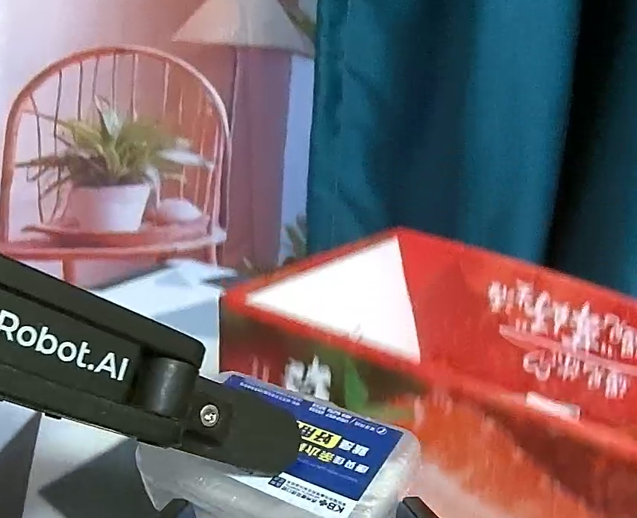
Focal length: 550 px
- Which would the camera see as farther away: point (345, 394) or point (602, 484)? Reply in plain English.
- Point (345, 394) is further away.
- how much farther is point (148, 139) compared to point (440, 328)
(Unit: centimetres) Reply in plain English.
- Point (148, 139) sits 48.8 centimetres further back.
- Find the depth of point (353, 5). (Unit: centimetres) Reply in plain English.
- 49.4 centimetres from the camera.
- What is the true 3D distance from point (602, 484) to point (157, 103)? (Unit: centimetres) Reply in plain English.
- Around 91.9 centimetres.
